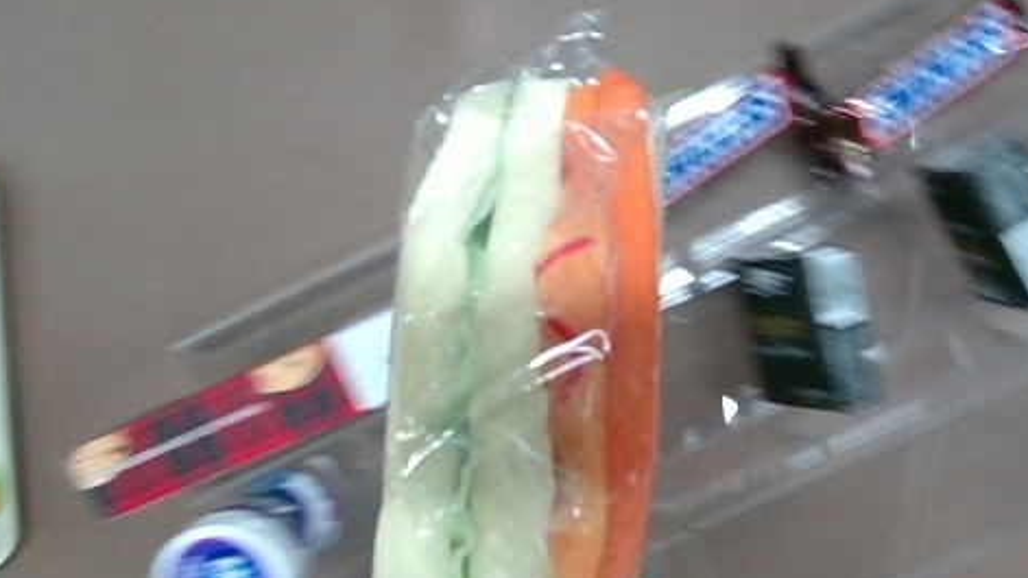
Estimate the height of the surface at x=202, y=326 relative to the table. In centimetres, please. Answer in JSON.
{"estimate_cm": 0.0}

